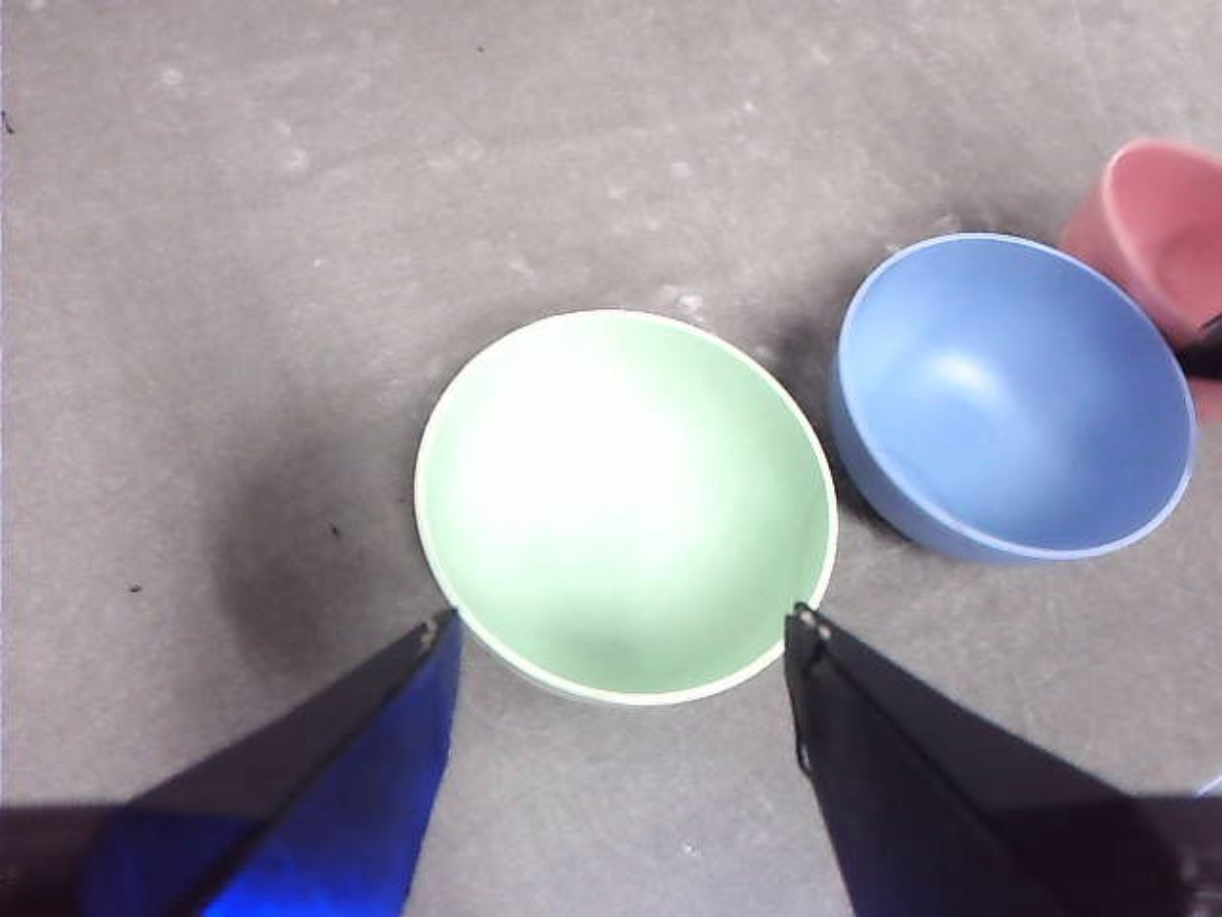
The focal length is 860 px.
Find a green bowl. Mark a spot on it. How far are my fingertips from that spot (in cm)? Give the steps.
Where the fingertips would meet: pixel (625, 635), depth: about 13.3 cm
Green bowl: pixel (629, 509), depth: about 37.6 cm
Forward = object depth - fingertip depth = 37.6 - 13.3 = 24.3 cm
Right of the fingertips: about 0.1 cm
Down from the fingertips: about -0.5 cm
Total distance = sqrt(forward^2 + right^2 + down^2) = sqrt(24.3^2 + 0.1^2 + (-0.5)^2) = 24.3 cm
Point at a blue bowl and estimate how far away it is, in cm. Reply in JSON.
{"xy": [1011, 392], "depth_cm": 43.0}
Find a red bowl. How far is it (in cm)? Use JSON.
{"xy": [1154, 222], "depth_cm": 43.4}
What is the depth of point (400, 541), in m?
0.364
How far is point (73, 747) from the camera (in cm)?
30.8
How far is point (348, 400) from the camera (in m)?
0.389
